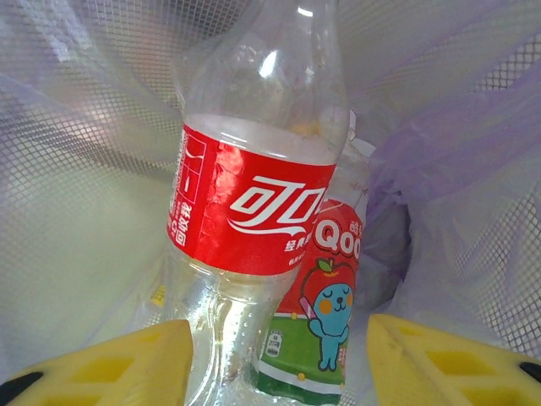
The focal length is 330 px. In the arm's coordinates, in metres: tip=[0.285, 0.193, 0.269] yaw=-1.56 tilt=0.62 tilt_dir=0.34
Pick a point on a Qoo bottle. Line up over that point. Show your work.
Qoo bottle: pixel (328, 304)
Spot straight below the gripper: (320, 289)
Error right in the picture ≈ 0.004 m
Error up in the picture ≈ -0.009 m
Picture right, in the arm's axes = (cos(yaw), sin(yaw)) = (cos(-1.56), sin(-1.56)) = (0.011, -1.000)
Picture up, in the arm's axes = (-sin(yaw), cos(yaw)) = (1.000, 0.011)
Move = error right × picture right + error up × picture up = 0.004 × (0.011, -1.000) + (-0.009) × (1.000, 0.011) = (-0.009, -0.004) m
Goal = tip + move = (0.285, 0.193) + (-0.009, -0.004) = (0.276, 0.189) m
Distance to move = √((-0.009)² + (-0.004)²) = 0.010 m
Already lined up (within 0.02 m)? 0.010 < 0.02, so yes
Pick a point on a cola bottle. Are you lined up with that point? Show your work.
Cola bottle: pixel (254, 211)
Spot straight below the gripper: (320, 289)
Error right in the picture ≈ -0.011 m
Error up in the picture ≈ 0.036 m
Picture right, in the arm's axes = (cos(yaw), sin(yaw)) = (cos(-1.56), sin(-1.56)) = (0.011, -1.000)
Picture up, in the arm's axes = (-sin(yaw), cos(yaw)) = (1.000, 0.011)
Move = error right × picture right + error up × picture up = -0.011 × (0.011, -1.000) + 0.036 × (1.000, 0.011) = (0.036, 0.011) m
Goal = tip + move = (0.285, 0.193) + (0.036, 0.011) = (0.321, 0.204) m
Distance to move = √(0.036² + 0.011²) = 0.038 m
Lined up (within 0.02 m)? 0.038 ≥ 0.02, so no
